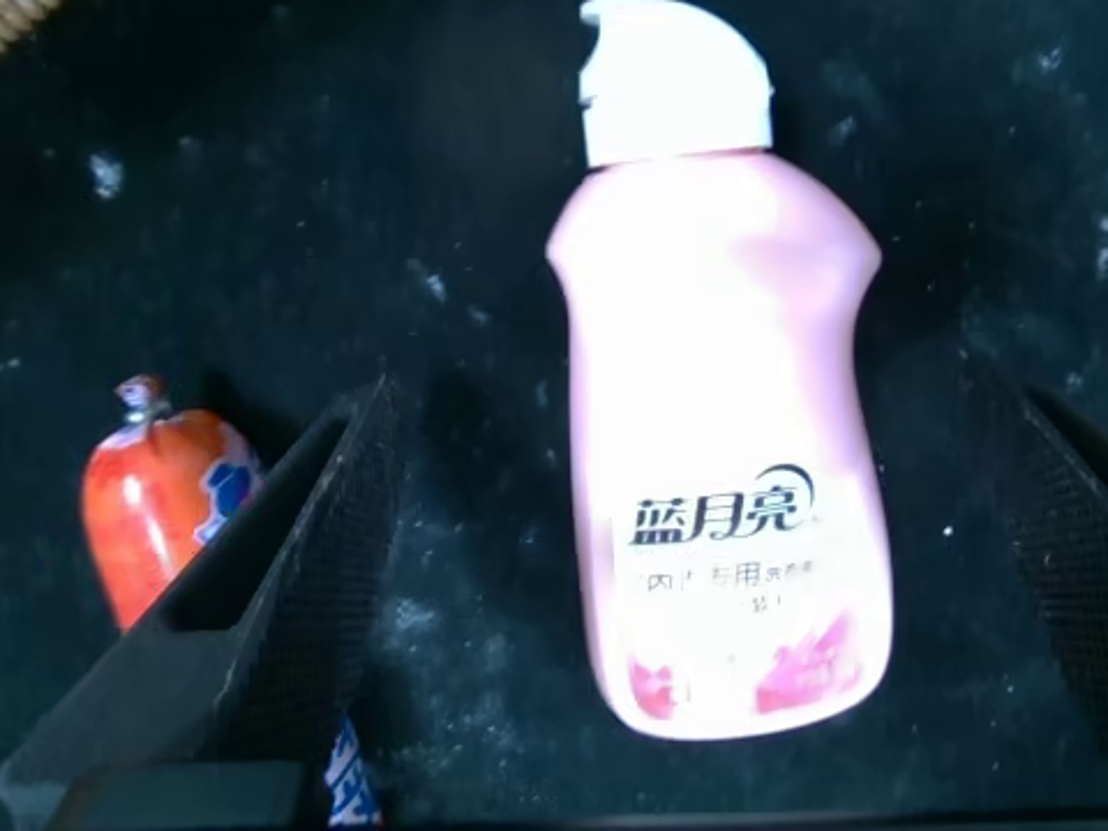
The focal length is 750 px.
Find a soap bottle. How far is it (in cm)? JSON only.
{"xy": [707, 439], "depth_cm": 11.6}
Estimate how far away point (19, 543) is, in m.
0.138
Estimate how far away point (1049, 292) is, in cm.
13.9
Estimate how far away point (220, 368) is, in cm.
13.3
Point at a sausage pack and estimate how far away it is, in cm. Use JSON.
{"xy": [155, 495], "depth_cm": 11.3}
